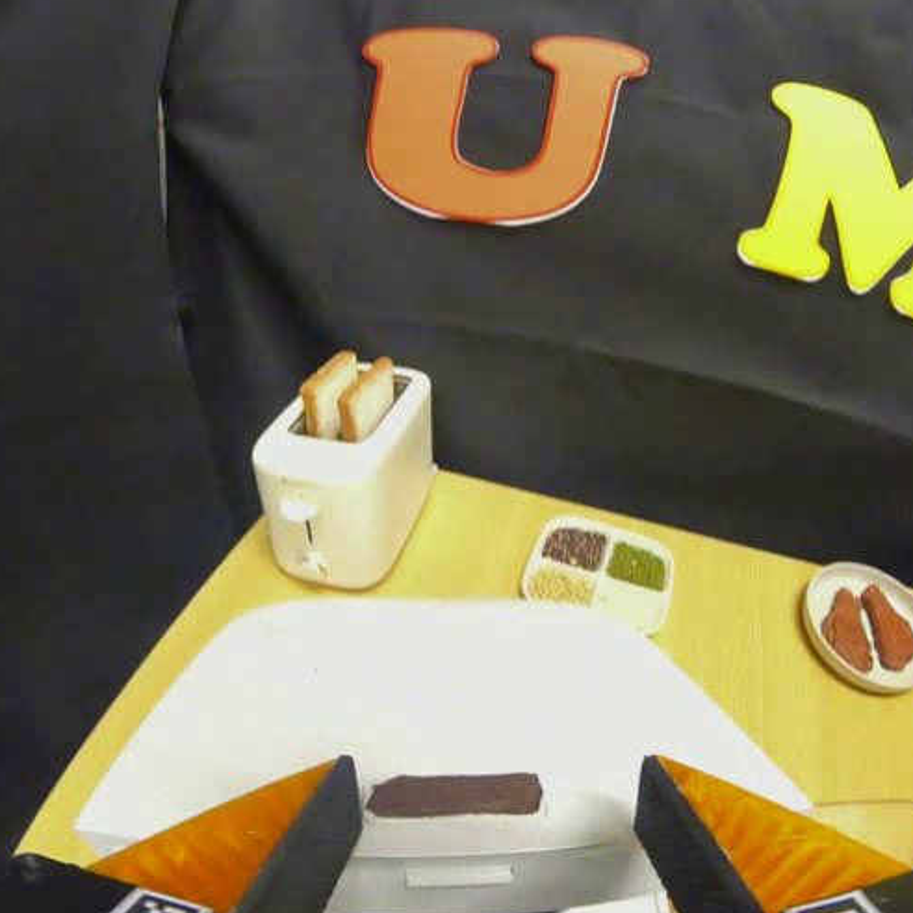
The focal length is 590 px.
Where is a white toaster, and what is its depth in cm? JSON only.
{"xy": [340, 485], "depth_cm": 46.6}
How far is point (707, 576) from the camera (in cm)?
62.2
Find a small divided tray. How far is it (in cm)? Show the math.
Location: (594, 563)
Opposite edges: (531, 551), (670, 591)
Size in pixels = sqrt((670 - 531)**2 + (591 - 551)**2) = 145 px
Physical size ~ 14.9 cm
Distance = focal length * physical size / size in pixels = 590 * 14.9 / 145 = 60.6 cm
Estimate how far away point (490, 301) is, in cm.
67.1
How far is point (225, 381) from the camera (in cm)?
76.8
